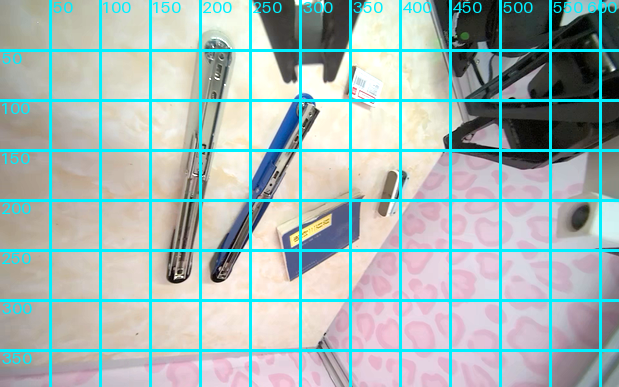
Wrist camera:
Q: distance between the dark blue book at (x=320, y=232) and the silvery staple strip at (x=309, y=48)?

About 36.6 centimetres, straight-line.

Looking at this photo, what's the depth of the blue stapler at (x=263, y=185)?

I'd estimate 30.6 centimetres.

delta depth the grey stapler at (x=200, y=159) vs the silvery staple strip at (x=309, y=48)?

Around 17.2 centimetres deeper.

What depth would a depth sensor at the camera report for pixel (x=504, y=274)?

That's 48.8 centimetres.

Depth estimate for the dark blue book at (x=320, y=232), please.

Looks like 42.2 centimetres.

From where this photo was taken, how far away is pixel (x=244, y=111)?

Roughly 27.9 centimetres from the viewpoint.

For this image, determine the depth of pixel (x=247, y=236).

Around 32.1 centimetres.

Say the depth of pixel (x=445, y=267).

The depth is 56.5 centimetres.

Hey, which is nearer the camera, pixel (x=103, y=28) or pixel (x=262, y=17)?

It's pixel (x=262, y=17).

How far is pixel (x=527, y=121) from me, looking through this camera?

Approximately 20.2 centimetres.

